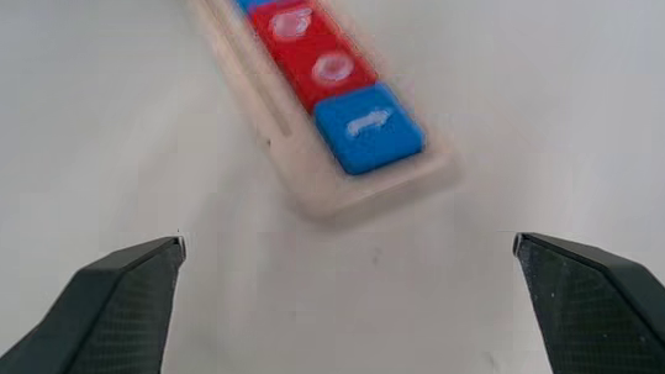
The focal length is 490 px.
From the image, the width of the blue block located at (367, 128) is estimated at 30 millimetres.
